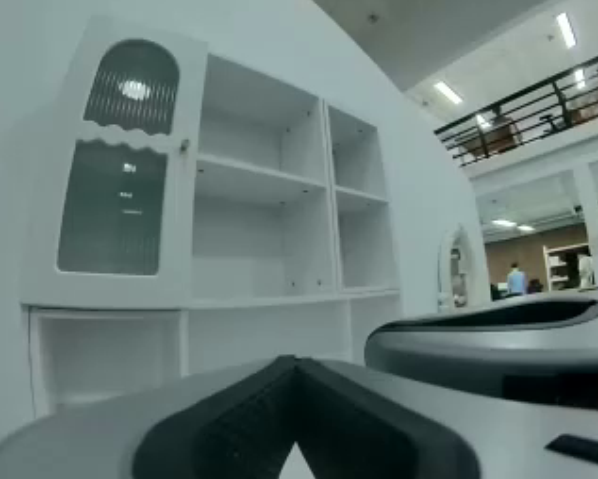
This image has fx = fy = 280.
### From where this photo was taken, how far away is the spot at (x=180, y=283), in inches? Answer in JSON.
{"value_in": 20.2}

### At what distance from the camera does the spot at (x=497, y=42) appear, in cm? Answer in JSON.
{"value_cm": 318.5}

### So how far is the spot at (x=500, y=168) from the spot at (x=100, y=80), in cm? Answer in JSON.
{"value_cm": 442.2}

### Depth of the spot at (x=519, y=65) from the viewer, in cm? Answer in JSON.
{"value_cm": 345.8}

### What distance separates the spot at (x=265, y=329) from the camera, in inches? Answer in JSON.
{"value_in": 34.9}

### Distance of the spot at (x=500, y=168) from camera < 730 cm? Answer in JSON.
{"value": true}

